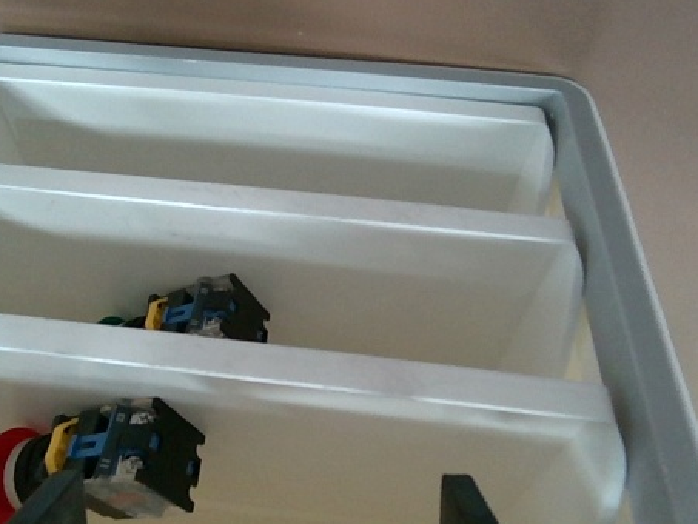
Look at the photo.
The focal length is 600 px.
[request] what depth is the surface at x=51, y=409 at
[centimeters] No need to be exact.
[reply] 21 cm
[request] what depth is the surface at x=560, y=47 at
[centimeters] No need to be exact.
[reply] 25 cm
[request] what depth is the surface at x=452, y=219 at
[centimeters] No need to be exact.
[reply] 21 cm
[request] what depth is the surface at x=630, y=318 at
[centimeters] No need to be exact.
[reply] 19 cm
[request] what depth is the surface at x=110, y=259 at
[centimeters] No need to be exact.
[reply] 25 cm
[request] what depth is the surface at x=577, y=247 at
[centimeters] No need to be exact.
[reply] 22 cm
